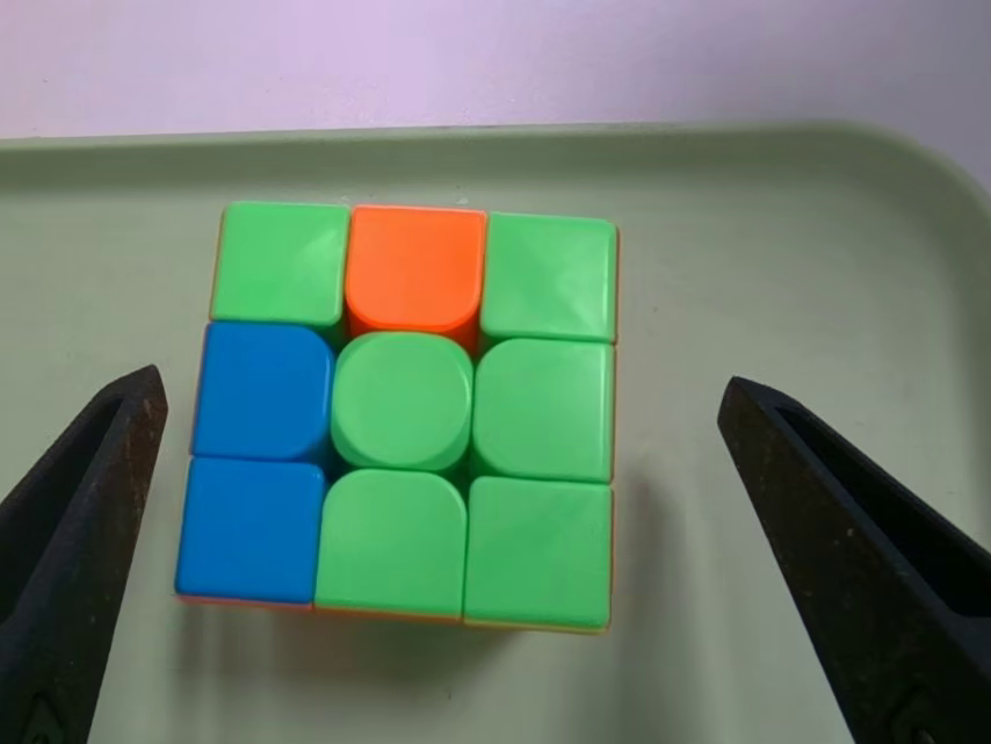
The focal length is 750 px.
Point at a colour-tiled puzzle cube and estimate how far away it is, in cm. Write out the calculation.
Location: (406, 421)
Opposite edges: (199, 397), (613, 427)
Span in pixels = sqrt((613 - 199)^2 + (427 - 397)^2) = 415 px
Real span: about 5.4 cm
Distance from the camera = focal length * real span / span in pixels = 750 * 5.4 / 415 = 9.8 cm
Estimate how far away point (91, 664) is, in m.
0.087
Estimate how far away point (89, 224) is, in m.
0.168
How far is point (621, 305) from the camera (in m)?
0.157
